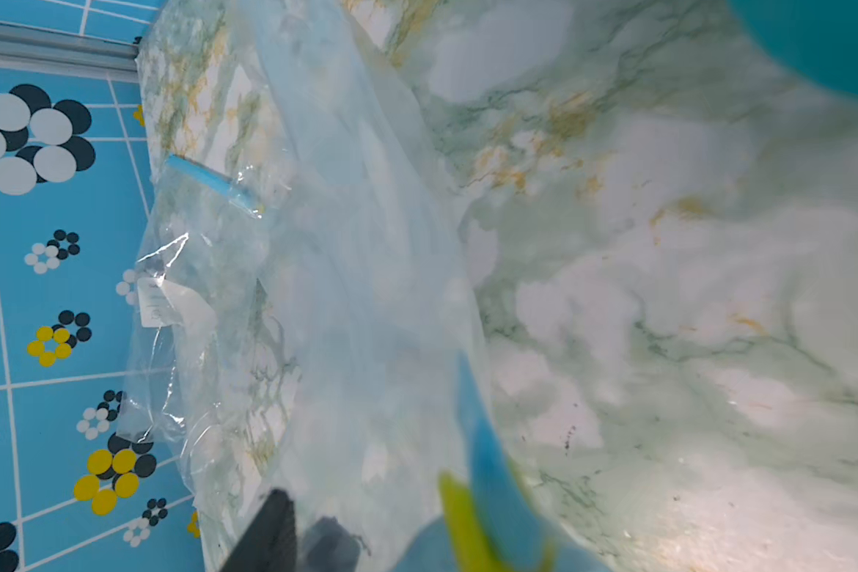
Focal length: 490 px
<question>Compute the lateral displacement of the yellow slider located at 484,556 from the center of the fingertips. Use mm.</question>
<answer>right 16</answer>
